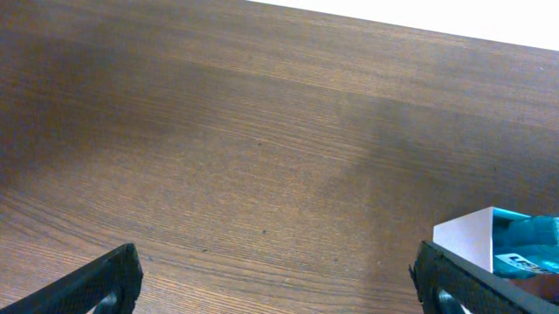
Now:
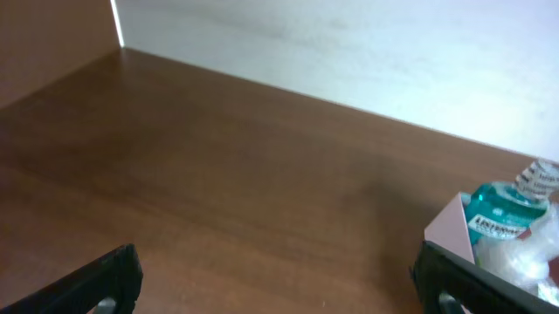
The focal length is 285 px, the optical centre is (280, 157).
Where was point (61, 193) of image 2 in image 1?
out of view
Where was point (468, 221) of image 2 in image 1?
[495, 251]
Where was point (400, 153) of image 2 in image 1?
[416, 91]
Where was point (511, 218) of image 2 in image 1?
out of view
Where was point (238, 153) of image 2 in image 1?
[183, 132]
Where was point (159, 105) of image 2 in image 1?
[76, 68]
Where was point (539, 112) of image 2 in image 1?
out of view
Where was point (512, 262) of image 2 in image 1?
out of view
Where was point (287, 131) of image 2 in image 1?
[252, 81]
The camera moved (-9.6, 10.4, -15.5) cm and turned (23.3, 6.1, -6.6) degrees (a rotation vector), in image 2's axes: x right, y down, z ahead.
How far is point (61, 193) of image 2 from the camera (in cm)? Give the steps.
In image 1: out of view, so can't triangulate
Estimated depth ≈ 37.8 cm
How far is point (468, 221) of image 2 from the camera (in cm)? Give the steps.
In image 1: (495, 251)
Lens distortion: small
Corrected for the turn = (495, 251) rotated by (-23.3, -6.1, 6.6) degrees = (480, 424)
Parallax in y = 424 − 221 = 203 px
Pixels from centre = 424 − 157 = 267 px
Depth = (focal length × move down − pixels from centre × move ahead) / parallax = (285 × 10.4 − 267 × (-15.5)) / 203 = (2964 − (-4138.5)) / 203 = 7102.5 / 203 = 35.0 cm
